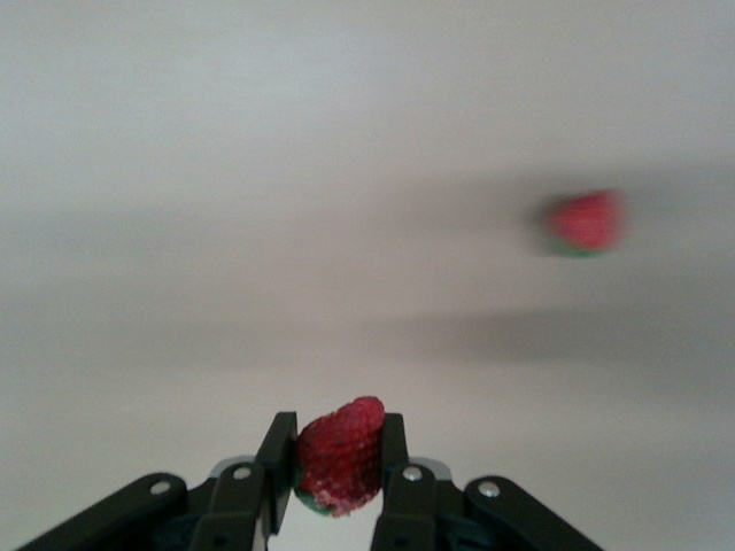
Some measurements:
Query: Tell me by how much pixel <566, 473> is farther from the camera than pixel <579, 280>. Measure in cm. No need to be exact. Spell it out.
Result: five centimetres
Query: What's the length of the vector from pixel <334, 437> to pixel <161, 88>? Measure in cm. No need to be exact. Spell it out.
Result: twenty-four centimetres
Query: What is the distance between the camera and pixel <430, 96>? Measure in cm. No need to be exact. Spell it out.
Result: twenty-five centimetres
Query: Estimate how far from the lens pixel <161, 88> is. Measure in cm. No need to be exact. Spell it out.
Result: twenty-six centimetres
